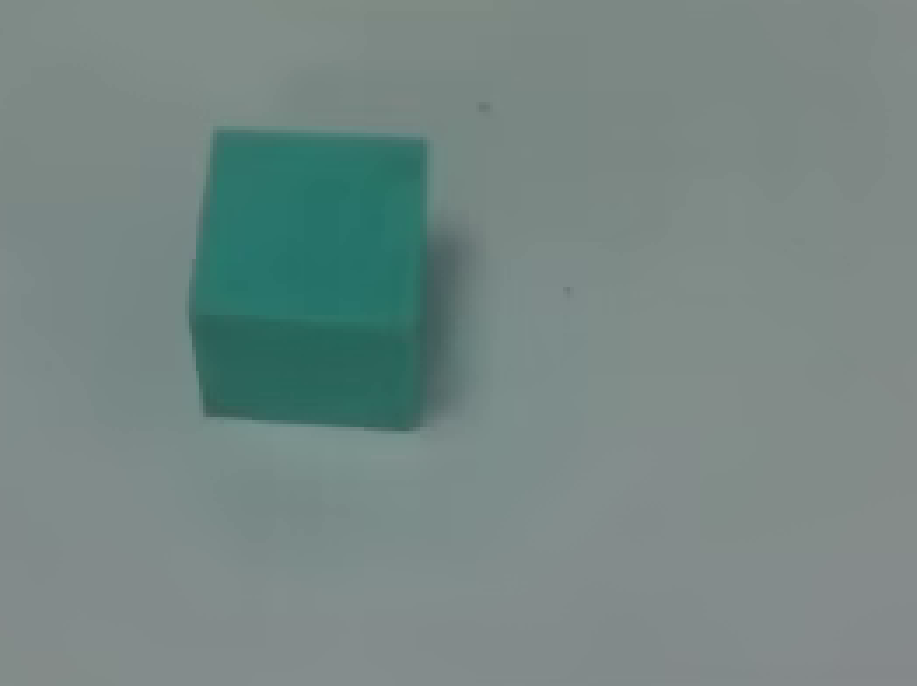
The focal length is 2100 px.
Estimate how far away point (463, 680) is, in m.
0.36
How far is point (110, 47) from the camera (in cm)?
45.2
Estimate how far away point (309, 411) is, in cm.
38.8
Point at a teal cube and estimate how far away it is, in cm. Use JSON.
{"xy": [309, 232], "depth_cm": 37.4}
